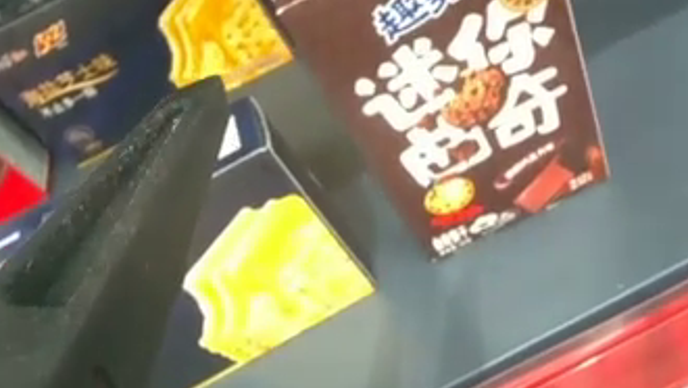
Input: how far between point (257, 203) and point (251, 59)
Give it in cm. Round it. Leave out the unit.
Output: 20
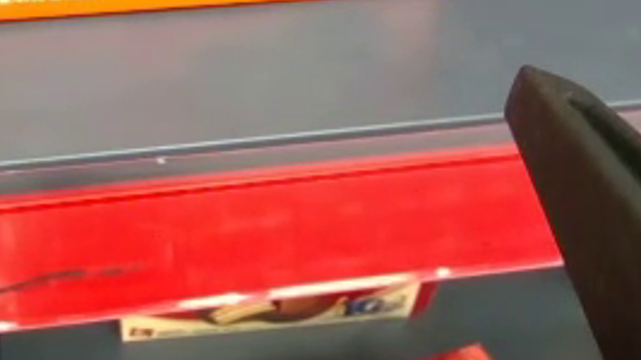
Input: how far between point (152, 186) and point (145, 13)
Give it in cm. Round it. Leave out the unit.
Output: 7
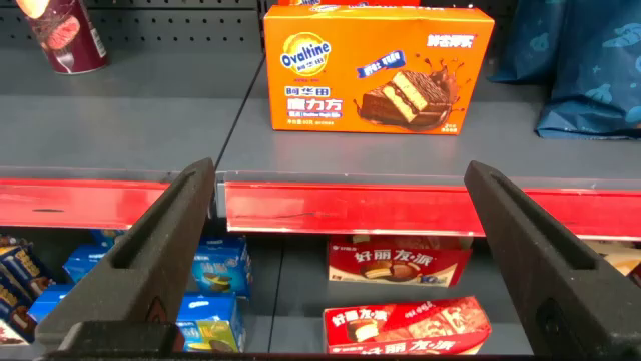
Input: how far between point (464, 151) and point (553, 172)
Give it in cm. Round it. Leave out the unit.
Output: 7
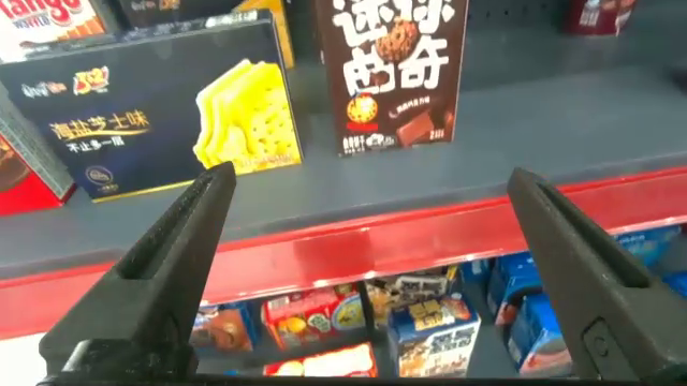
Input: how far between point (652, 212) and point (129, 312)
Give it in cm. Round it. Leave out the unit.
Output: 31
